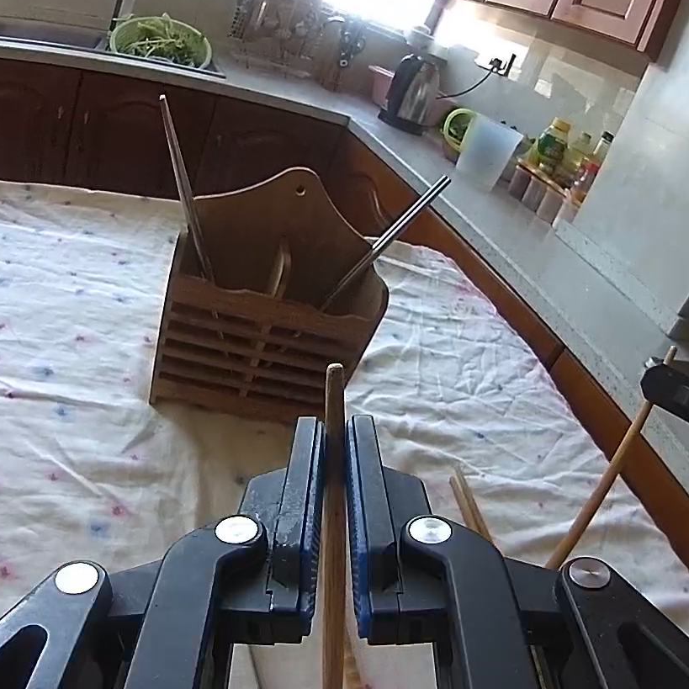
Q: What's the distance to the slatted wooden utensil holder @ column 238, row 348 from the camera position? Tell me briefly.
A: That's 358 mm.
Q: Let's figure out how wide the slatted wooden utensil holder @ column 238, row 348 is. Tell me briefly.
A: I'd put it at 147 mm.
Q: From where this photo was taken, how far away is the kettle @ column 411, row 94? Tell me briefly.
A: It's about 1436 mm away.
